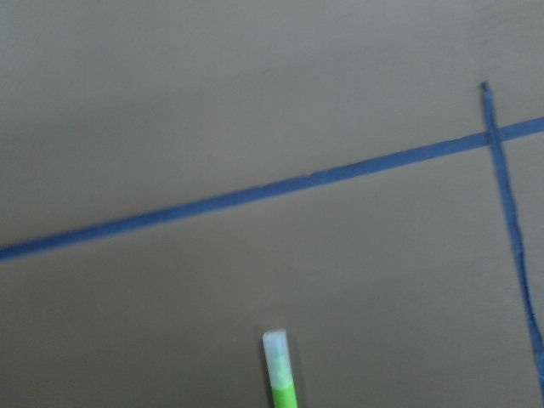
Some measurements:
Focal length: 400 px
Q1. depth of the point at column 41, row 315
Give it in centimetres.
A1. 27.5 centimetres

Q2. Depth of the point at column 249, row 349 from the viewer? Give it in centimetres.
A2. 28.0 centimetres

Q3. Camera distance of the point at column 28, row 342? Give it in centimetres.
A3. 27.5 centimetres

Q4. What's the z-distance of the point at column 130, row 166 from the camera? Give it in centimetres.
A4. 27.2 centimetres

